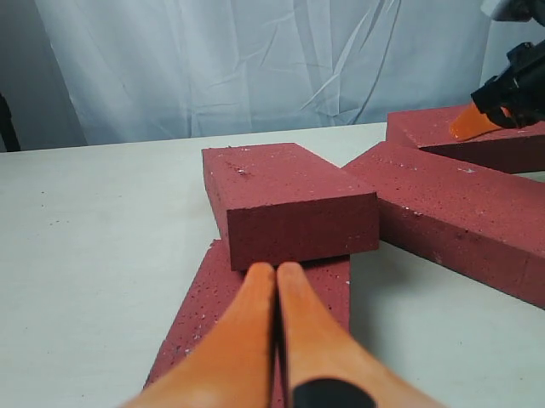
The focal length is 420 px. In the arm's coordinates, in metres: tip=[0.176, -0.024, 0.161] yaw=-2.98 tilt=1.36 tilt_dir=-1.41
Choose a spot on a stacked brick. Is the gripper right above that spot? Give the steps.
Stacked brick: at (285, 200)
Where the gripper would land: below the picture
Gap right in the picture ≈ 0.007 m
Gap up in the picture ≈ 0.149 m
Picture right, in the arm's axes = (cos(yaw), sin(yaw)) = (cos(-2.98), sin(-2.98)) = (-0.987, -0.161)
Picture up, in the arm's axes = (-sin(yaw), cos(yaw)) = (0.161, -0.987)
Move = gap right × picture right + gap up × picture up = 0.007 × (-0.987, -0.161) + 0.149 × (0.161, -0.987) = (0.017, -0.148) m
New position = tip + move = (0.176, -0.024) + (0.017, -0.148) = (0.193, -0.172) m
Length of the move = √(0.017² + (-0.148)²) = 0.149 m
Lined up (within 0.02 m)? 0.149 ≥ 0.02, so no
